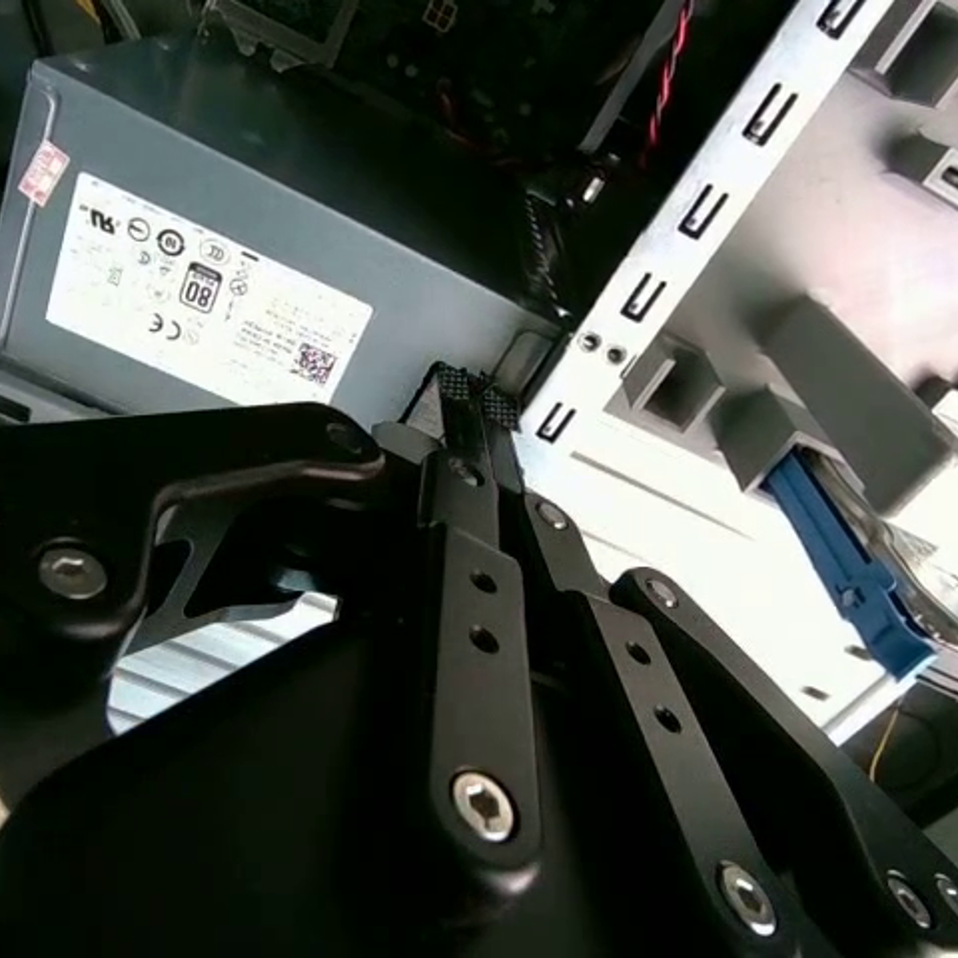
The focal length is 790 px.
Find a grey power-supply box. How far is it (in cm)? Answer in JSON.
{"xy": [228, 230], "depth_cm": 19.3}
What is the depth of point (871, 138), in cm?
31.3
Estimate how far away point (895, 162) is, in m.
0.317
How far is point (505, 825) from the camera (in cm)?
6.3
